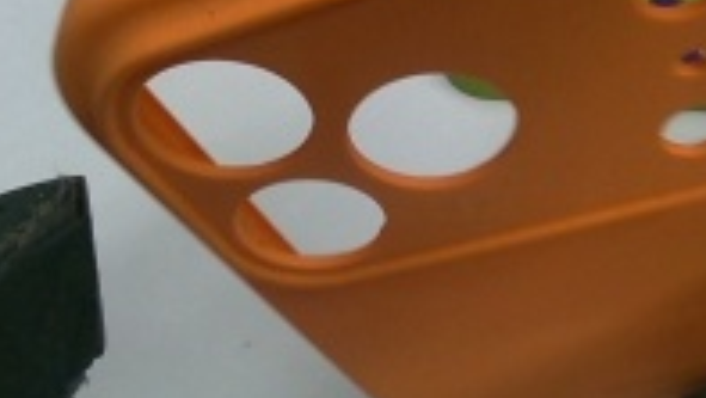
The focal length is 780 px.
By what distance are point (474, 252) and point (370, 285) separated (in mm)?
17

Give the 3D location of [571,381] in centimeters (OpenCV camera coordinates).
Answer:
(3.9, 3.2, 13.8)

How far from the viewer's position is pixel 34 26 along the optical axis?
0.29 m

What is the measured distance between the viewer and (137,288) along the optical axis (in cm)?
23.1

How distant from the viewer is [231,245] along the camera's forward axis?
10.9cm

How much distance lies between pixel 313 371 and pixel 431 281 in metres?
0.12

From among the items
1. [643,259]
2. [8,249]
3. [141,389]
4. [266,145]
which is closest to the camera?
[8,249]

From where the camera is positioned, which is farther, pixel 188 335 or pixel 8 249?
pixel 188 335

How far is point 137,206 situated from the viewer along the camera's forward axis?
9.75 inches

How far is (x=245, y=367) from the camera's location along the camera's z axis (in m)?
0.22

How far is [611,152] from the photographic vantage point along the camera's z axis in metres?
0.09

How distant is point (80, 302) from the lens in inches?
3.40

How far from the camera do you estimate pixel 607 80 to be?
0.08 meters

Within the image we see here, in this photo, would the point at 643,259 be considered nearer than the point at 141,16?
No

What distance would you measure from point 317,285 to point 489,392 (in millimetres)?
47

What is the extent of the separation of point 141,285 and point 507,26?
0.18 metres

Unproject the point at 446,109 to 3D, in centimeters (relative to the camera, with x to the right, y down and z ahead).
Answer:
(3.5, -3.4, 28.9)

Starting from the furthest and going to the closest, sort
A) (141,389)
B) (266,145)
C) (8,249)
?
(266,145) > (141,389) > (8,249)

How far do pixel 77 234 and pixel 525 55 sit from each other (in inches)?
2.01

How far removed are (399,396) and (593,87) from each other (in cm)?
7.8

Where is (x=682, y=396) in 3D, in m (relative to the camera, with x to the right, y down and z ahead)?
(0.061, 0.036, 0.141)

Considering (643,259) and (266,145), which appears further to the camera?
(266,145)

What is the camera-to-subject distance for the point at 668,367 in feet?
0.43
